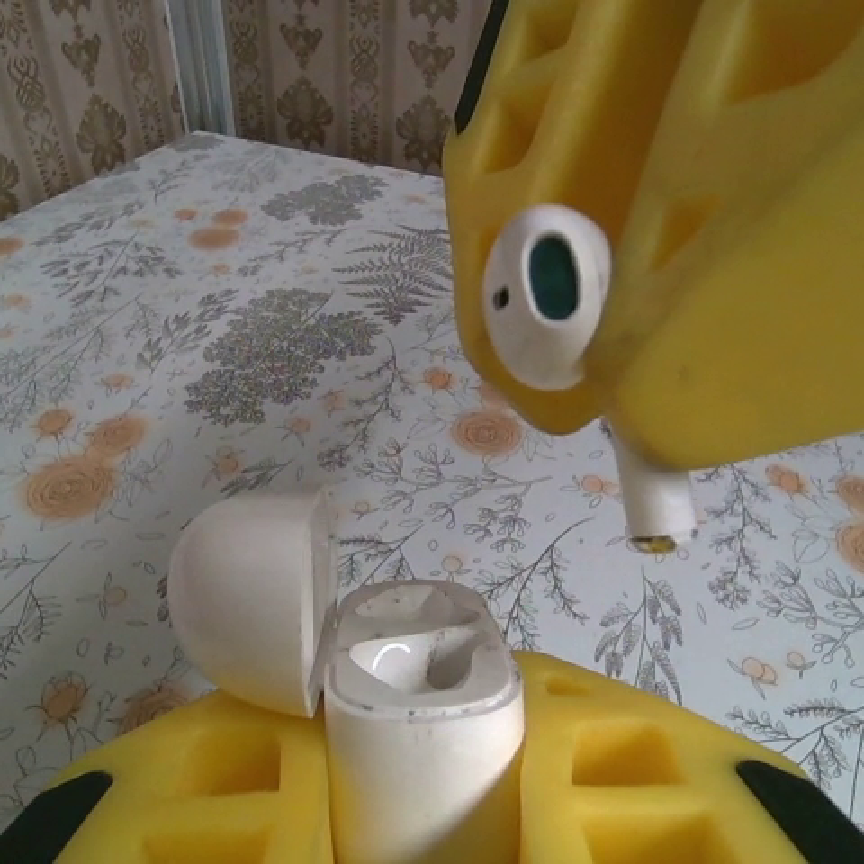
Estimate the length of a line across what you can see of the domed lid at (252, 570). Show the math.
True size ≈ 2.0 cm
Edges: (252, 494), (252, 702)
Size in pixels = 702 - 494 = 208 px
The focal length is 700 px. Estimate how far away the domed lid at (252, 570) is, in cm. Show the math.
Distance from the camera = focal length * true size / size in pixels = 700 * 2.0 / 208 = 6.7 cm
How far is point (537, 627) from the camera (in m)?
0.299
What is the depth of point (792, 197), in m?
0.044
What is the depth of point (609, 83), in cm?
6.9
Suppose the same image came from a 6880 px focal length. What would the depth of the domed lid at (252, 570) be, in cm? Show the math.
Distance from the camera = focal length * true size / size in pixels = 6880 * 2.0 / 208 = 66.2 cm
